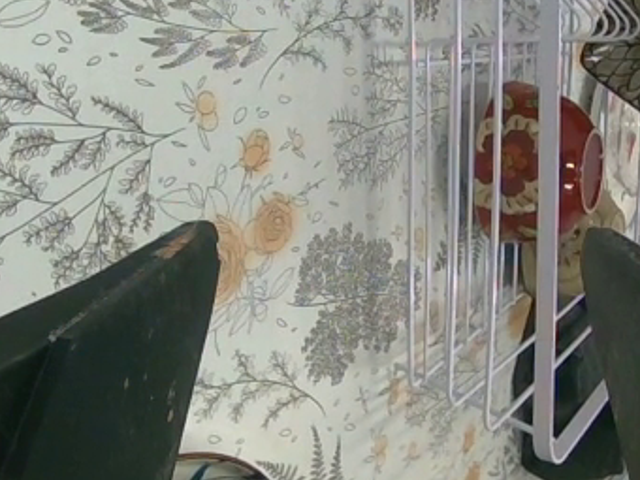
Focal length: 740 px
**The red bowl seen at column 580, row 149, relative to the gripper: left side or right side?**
right

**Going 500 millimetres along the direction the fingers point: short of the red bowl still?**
no

